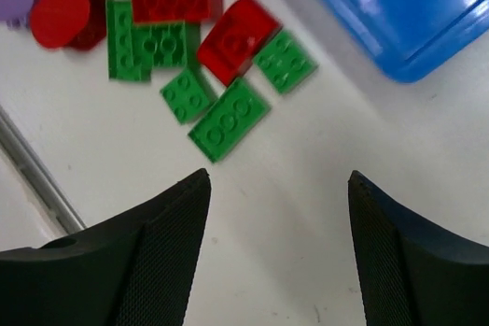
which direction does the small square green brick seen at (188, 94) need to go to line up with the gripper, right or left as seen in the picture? right
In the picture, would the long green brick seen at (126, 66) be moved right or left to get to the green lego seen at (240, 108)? right
